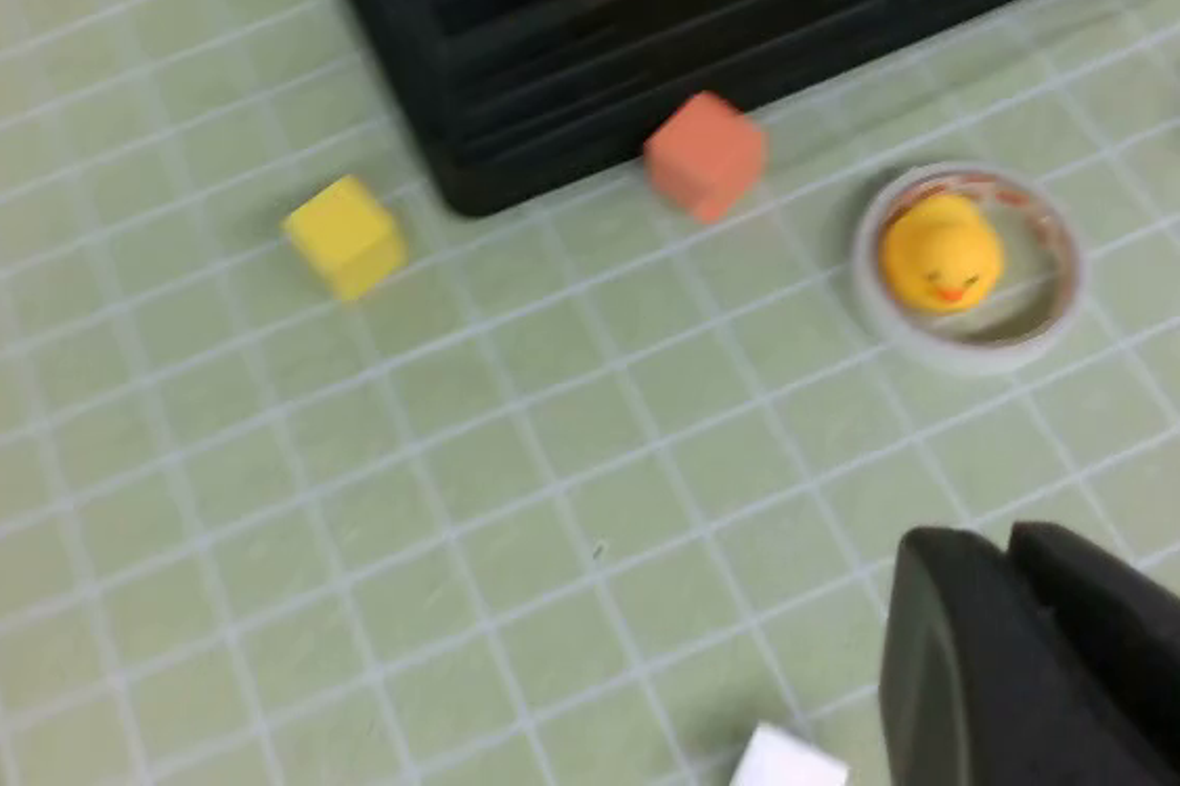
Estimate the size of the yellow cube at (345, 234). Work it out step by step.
Real span ≈ 4.7 cm
Opposite edges: (317, 196), (380, 280)
Span in pixels = √((380 − 317)² + (280 − 196)²) = 105 px
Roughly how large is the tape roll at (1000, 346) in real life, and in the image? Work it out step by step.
Real span ≈ 9.7 cm
Opposite edges: (866, 210), (1070, 327)
Span in pixels = √((1070 − 866)² + (327 − 210)²) = 235 px
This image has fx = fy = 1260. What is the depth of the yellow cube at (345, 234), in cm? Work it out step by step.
Depth = focal length × real span ÷ span in pixels = 1260 × 4.7 ÷ 105 = 56.4 cm
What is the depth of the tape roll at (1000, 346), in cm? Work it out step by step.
Depth = focal length × real span ÷ span in pixels = 1260 × 9.7 ÷ 235 = 52.0 cm
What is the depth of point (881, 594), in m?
0.504
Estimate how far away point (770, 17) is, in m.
0.592
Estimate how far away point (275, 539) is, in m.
0.539
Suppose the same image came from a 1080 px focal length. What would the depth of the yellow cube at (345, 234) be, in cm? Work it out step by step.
Depth = focal length × real span ÷ span in pixels = 1080 × 4.7 ÷ 105 = 48.3 cm
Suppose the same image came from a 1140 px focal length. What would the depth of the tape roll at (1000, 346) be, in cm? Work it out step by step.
Depth = focal length × real span ÷ span in pixels = 1140 × 9.7 ÷ 235 = 47.1 cm
